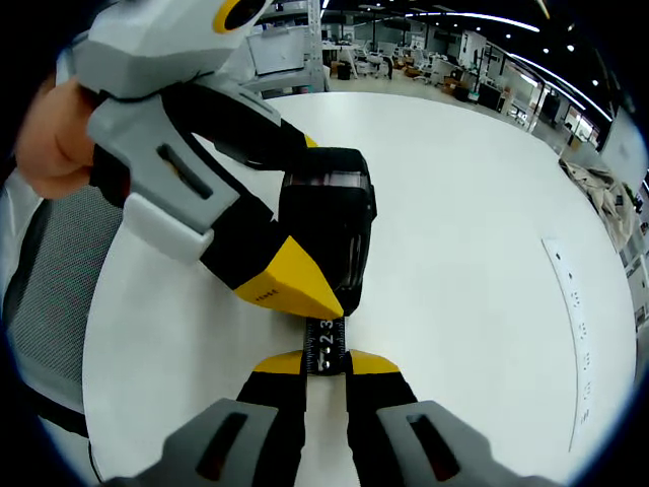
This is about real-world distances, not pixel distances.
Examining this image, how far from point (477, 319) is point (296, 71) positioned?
3.828ft

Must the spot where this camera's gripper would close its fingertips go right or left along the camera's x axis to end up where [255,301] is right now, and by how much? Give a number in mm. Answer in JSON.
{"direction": "left", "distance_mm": 34}

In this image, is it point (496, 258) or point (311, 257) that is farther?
point (496, 258)

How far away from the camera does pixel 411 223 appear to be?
0.595 ft

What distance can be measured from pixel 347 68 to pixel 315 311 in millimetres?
4424

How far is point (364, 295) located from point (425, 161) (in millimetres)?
196

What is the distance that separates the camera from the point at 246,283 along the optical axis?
7.3 centimetres

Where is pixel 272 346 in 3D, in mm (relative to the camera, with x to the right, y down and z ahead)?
(-37, 63, 128)

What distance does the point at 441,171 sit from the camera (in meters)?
0.226

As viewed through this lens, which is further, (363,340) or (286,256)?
(363,340)

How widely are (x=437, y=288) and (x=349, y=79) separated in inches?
169.42

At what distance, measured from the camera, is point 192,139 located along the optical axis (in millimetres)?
61

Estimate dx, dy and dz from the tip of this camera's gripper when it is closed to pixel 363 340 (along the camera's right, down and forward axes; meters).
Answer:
(0.019, -0.003, 0.004)

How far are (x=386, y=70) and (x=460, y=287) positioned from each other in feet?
16.148

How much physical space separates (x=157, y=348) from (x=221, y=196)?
0.508 feet

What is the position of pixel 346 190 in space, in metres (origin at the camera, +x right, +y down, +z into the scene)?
(0.008, -0.026, 0.089)

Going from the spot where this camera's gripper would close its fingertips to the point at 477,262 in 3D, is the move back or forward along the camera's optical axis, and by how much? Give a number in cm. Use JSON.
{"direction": "forward", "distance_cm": 3.2}

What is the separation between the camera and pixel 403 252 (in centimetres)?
16.5

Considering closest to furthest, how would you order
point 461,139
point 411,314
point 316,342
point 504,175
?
point 316,342, point 411,314, point 504,175, point 461,139

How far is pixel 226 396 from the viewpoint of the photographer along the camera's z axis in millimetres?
107

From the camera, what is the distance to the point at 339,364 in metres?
0.106

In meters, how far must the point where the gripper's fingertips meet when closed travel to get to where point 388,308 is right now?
0.046

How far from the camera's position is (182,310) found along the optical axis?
0.459ft

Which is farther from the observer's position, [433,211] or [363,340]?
[433,211]

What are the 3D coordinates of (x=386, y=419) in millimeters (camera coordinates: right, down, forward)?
(18, 52, 49)

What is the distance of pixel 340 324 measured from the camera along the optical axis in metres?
0.119

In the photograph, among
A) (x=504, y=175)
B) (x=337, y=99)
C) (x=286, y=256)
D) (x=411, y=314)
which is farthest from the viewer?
(x=337, y=99)
